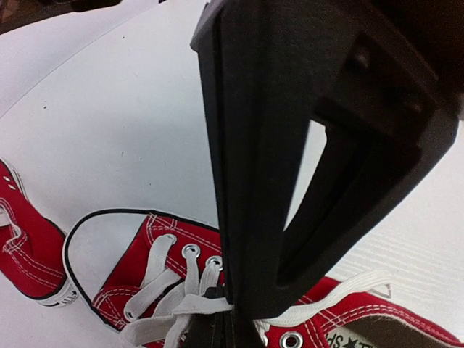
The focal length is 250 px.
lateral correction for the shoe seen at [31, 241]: Left.
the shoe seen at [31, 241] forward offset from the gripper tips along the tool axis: 0.8 inches.
